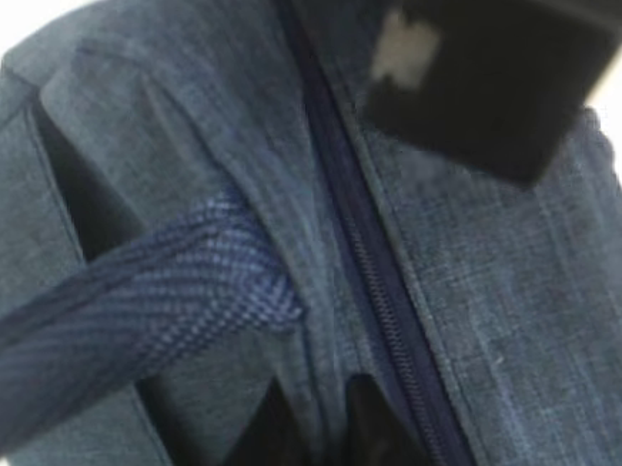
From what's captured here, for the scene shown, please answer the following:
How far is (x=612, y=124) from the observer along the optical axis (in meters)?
0.415

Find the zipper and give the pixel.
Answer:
(361, 251)

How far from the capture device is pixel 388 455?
0.295ft

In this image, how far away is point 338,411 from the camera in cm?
10.3

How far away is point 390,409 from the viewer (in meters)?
0.103
